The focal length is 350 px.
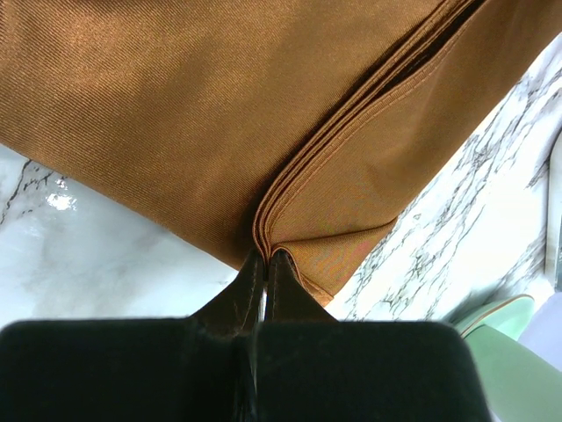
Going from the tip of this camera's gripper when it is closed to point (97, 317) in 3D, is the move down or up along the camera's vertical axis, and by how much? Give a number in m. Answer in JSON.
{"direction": "down", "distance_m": 0.024}

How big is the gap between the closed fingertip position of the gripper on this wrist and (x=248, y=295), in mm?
55

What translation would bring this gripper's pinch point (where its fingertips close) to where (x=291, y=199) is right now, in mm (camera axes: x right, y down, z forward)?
(10, -26, 0)

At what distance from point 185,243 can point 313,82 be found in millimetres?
82

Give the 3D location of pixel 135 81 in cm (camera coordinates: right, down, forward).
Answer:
(-4.3, -3.9, 10.1)

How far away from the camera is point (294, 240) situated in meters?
0.162

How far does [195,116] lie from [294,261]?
0.077m

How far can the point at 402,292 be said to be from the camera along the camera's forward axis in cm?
25.9

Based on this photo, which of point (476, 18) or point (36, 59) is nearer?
point (36, 59)

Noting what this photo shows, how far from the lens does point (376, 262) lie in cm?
22.0

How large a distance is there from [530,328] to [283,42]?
0.583m

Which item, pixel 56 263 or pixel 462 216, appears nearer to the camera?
pixel 56 263

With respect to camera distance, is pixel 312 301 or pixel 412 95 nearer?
pixel 312 301

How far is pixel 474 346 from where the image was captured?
359 millimetres

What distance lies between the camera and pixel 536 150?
0.798 feet

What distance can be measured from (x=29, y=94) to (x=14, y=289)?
71mm

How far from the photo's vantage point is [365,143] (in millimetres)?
154

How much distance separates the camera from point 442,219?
231 millimetres

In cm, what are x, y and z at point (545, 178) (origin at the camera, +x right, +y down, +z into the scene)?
(21.1, -2.7, 27.4)

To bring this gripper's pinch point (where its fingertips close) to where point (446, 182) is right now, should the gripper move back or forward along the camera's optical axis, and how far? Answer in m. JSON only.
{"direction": "forward", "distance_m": 0.062}

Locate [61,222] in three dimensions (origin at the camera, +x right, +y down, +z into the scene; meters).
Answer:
(-0.075, 0.003, 0.115)

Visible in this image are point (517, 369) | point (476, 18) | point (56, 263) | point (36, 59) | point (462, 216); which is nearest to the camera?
point (36, 59)

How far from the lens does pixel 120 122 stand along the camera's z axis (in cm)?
10.4

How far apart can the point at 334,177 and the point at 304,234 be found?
30mm

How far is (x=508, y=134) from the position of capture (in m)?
0.216

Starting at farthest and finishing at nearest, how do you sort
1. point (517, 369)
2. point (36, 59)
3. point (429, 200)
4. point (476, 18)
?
point (517, 369) > point (429, 200) > point (476, 18) > point (36, 59)

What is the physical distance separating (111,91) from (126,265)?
0.067 metres
